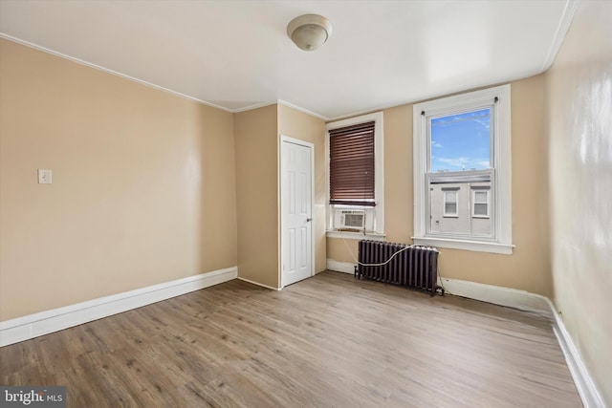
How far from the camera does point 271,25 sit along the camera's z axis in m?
2.08

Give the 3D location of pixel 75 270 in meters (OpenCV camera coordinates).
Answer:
(-2.34, 0.68, 2.65)

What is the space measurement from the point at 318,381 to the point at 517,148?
128 inches

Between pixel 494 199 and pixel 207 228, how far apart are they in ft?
12.7

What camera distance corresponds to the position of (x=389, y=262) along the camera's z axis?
12.5 feet

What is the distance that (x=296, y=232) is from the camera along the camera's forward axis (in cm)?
403

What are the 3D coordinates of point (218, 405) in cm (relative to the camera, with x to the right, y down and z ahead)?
(-55, 126, 163)

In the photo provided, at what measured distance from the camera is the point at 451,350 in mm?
2217

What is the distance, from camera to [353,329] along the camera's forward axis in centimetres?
259

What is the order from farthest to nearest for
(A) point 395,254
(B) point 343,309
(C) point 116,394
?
(A) point 395,254 > (B) point 343,309 > (C) point 116,394

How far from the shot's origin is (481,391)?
174cm

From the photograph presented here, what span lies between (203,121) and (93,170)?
1538 millimetres

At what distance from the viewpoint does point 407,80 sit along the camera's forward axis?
3074 millimetres

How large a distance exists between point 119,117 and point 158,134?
0.44 m

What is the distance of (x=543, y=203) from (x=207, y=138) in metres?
4.30

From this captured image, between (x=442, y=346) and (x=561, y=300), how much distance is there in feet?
3.91

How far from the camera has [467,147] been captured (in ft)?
11.3

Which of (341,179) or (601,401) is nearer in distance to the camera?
(601,401)

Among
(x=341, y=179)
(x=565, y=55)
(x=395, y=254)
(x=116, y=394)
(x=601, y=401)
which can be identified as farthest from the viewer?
(x=341, y=179)

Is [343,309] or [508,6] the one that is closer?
[508,6]

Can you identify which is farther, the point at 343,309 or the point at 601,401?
the point at 343,309

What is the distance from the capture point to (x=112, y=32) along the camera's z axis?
7.18ft

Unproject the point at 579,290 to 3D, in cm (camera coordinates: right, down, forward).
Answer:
(190, 60, 181)
